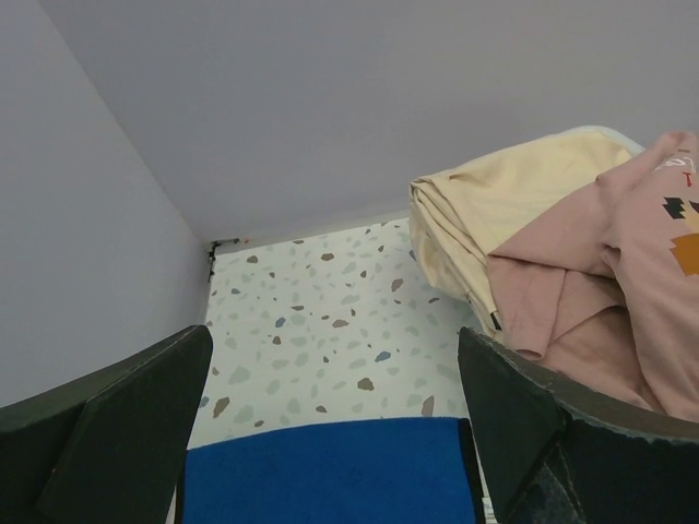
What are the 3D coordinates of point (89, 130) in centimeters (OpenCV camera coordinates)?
(-29.2, -14.7, 45.9)

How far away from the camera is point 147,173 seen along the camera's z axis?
56.4cm

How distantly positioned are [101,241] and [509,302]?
40.8 centimetres

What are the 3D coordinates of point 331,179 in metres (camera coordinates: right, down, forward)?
(-0.036, -0.122, 0.608)

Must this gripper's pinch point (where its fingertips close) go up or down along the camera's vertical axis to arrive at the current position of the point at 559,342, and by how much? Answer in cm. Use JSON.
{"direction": "down", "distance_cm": 3.2}

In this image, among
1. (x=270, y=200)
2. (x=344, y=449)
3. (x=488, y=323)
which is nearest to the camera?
(x=488, y=323)

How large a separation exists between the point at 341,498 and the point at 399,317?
20.9 cm

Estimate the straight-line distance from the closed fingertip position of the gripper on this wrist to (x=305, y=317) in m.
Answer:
0.408

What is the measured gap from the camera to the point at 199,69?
1.565ft

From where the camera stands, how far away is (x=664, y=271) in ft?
0.903

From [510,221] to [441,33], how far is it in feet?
0.742

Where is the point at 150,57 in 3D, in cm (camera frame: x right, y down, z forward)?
(-22.7, -22.9, 46.3)

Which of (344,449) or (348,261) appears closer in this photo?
(344,449)

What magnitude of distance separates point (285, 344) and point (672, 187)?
1.380 ft

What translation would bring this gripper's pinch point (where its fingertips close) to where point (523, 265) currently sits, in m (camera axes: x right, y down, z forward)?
(0.149, -0.024, 0.208)

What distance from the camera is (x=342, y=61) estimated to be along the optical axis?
1.577 ft

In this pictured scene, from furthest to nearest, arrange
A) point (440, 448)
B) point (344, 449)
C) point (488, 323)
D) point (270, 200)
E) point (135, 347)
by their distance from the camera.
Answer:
1. point (270, 200)
2. point (135, 347)
3. point (344, 449)
4. point (440, 448)
5. point (488, 323)

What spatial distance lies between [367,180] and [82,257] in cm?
36.7

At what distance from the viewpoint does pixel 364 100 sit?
51.9 centimetres

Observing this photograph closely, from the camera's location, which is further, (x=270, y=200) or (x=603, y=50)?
(x=270, y=200)

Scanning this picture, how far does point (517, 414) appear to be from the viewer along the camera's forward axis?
96mm

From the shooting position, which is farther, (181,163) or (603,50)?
(181,163)

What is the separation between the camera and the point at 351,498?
0.398 m

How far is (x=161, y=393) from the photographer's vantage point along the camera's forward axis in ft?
0.356

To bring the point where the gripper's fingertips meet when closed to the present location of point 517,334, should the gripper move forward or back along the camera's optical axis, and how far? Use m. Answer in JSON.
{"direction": "forward", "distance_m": 0.163}

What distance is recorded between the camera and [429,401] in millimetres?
449

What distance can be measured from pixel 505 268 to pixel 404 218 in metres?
0.278
